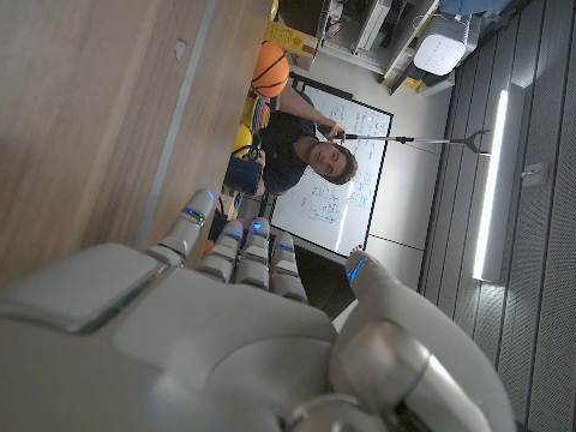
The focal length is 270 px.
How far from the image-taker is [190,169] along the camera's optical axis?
0.325m

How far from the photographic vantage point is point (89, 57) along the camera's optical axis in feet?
0.465

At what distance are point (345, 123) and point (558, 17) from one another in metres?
1.340

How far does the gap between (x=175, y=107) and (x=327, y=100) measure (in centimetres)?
200.9

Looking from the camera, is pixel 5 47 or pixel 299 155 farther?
pixel 299 155

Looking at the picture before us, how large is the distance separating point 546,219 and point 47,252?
6.398ft

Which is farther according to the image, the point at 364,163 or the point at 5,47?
the point at 364,163

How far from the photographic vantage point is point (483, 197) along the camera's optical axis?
180.1cm

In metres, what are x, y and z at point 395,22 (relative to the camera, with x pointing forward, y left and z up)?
(1.992, -0.818, 1.351)

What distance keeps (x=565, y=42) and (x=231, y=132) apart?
6.711ft

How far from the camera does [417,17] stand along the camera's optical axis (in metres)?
1.731

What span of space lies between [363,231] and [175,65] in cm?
192.6

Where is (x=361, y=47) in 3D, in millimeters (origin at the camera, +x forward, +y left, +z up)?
(2125, -599, 1245)

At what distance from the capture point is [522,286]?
1401 millimetres

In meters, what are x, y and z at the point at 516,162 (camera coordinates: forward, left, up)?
(1.587, -1.443, 0.310)

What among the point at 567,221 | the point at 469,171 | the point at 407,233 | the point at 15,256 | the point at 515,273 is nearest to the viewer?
the point at 15,256

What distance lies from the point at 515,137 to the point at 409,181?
83.8 centimetres

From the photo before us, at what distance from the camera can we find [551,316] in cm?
122.7

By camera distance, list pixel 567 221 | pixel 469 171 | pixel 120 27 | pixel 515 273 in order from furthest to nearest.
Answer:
pixel 469 171, pixel 515 273, pixel 567 221, pixel 120 27

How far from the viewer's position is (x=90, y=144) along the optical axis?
157 mm

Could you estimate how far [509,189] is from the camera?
5.199ft

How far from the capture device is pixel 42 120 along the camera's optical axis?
125mm

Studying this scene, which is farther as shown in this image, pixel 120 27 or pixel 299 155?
pixel 299 155
